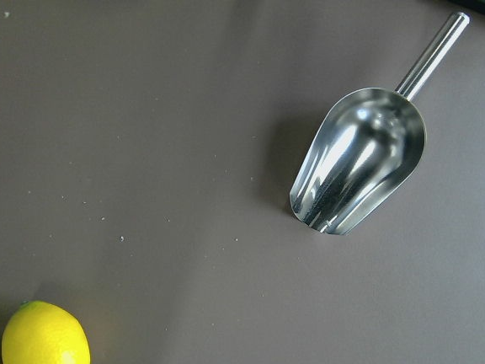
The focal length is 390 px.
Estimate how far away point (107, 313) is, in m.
0.383
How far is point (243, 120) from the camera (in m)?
0.398
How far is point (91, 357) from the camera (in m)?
0.380
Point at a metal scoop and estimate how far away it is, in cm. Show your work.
Location: (367, 147)
Endpoints: (357, 91), (420, 155)
Apparent size = √((420 − 357)² + (155 − 91)²) = 90 px
Real size ≈ 8.4 cm
Distance from the camera = focal length × real size / apparent size = 390 × 8.4 / 90 = 36.4 cm
